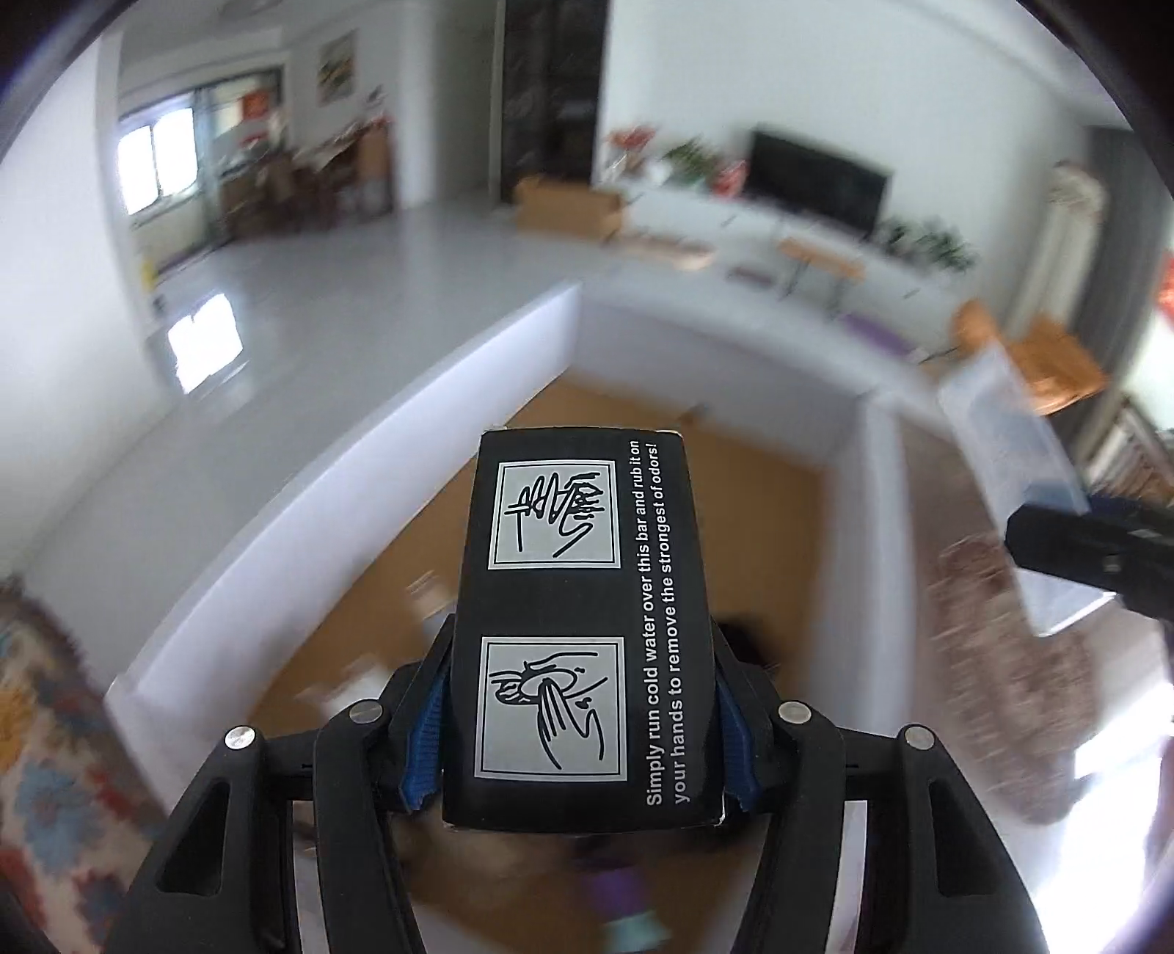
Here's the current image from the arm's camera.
1. With the gripper opened to 2.9 inches, will the black box located at (x=580, y=723) fit between the fingers?
Yes
2. Using depth, how far is the black box located at (x=580, y=723) from the TV located at (x=789, y=173)? Roughly is fine.
119 inches
